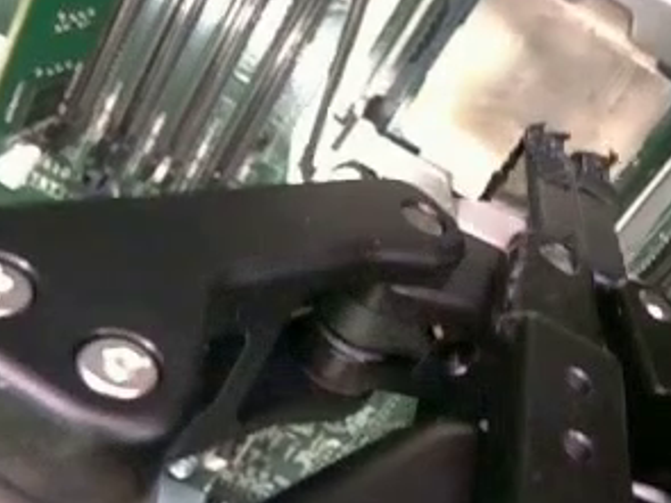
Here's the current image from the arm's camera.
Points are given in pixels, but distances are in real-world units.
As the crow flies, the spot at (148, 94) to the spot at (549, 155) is 3 inches.
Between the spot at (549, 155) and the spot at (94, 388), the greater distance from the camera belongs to the spot at (549, 155).
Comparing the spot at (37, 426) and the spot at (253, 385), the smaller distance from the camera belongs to the spot at (37, 426).
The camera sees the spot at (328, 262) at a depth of 4 inches.
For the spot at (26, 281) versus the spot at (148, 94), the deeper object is the spot at (148, 94).
